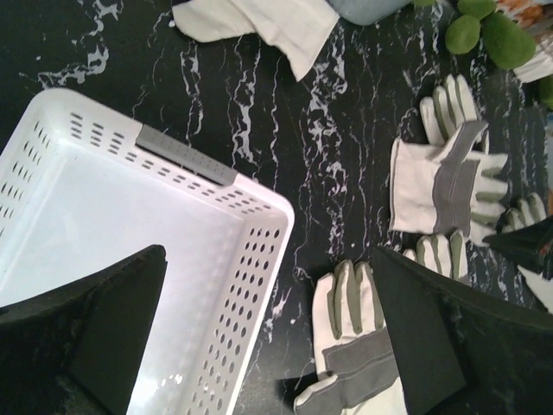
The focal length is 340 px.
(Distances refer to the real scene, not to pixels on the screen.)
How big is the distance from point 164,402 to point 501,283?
597 mm

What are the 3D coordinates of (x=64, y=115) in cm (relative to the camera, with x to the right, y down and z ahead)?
(-14.3, -6.6, 23.4)

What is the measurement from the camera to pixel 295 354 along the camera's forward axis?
0.39 meters

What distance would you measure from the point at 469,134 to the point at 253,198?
1.251ft

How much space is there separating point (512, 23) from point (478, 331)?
2.405ft

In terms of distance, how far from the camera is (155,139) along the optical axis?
0.817 ft

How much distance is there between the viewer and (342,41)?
1.475 feet

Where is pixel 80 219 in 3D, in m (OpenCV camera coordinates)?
(-0.164, 0.007, 0.291)

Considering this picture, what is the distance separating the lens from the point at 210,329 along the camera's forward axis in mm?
333

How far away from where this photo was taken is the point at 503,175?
0.62 metres

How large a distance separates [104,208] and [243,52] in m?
0.23

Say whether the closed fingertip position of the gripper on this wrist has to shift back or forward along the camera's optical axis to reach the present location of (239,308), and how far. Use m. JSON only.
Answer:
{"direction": "forward", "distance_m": 0.158}

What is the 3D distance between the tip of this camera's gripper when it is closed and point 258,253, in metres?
0.17

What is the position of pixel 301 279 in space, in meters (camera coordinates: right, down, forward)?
(0.038, 0.082, 0.401)

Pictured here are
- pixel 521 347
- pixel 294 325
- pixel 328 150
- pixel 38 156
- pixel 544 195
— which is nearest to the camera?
pixel 521 347

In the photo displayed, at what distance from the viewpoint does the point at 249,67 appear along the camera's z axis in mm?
380

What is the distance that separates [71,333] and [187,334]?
0.27 meters

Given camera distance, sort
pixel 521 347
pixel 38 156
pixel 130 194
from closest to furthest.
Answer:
1. pixel 521 347
2. pixel 38 156
3. pixel 130 194

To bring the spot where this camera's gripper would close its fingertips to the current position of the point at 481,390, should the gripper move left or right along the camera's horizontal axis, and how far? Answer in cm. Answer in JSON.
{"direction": "right", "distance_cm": 4.7}

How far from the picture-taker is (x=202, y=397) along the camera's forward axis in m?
0.30

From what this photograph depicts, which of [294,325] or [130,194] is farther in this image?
[294,325]

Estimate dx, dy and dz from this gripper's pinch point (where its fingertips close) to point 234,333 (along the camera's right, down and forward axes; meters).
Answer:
(-0.030, 0.089, 0.148)

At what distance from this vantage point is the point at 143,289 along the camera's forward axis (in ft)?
0.41

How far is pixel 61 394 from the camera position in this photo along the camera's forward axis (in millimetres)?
78

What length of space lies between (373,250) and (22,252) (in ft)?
1.28

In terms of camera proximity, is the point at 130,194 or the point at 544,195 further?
the point at 544,195

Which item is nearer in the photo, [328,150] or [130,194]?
[130,194]
